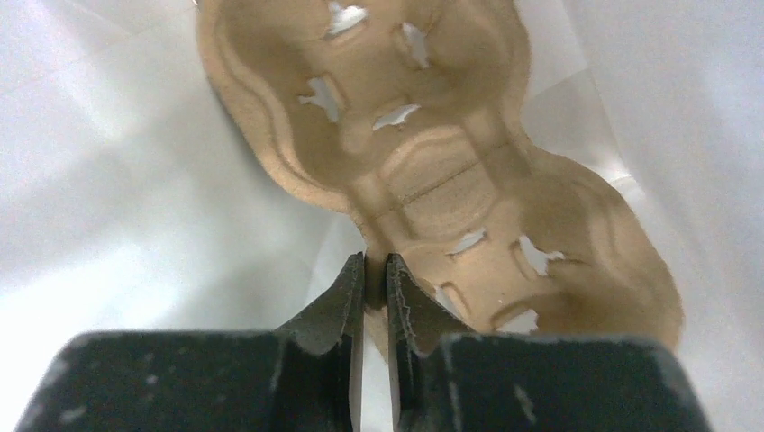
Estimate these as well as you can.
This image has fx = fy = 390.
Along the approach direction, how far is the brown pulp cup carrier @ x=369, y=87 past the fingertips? 5.2 cm
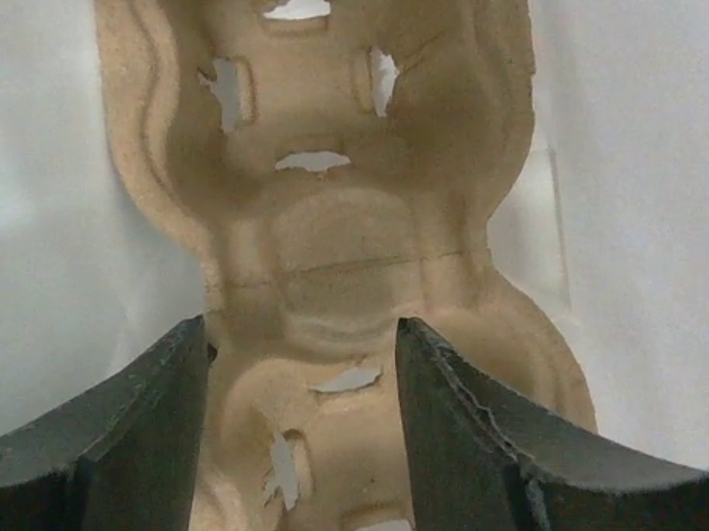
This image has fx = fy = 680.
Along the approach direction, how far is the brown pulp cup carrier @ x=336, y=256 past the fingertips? 2.7 cm
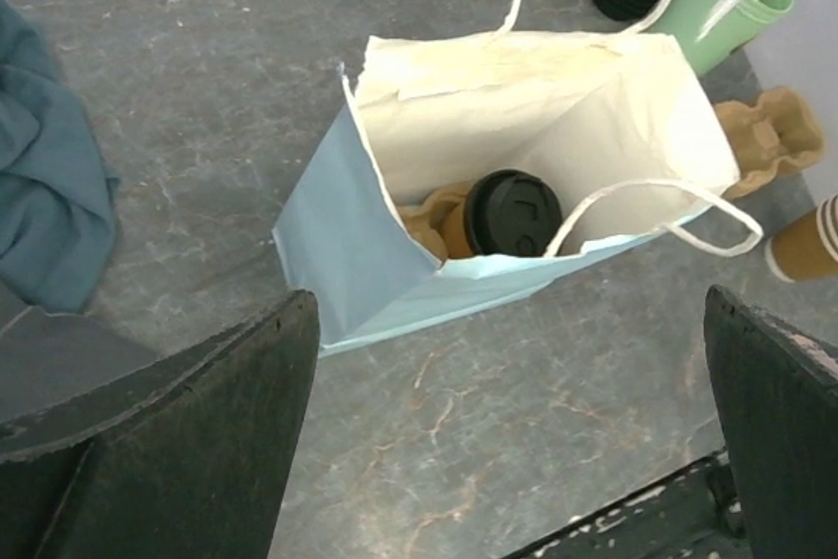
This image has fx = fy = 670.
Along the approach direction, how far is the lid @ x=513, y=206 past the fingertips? 25.3 cm
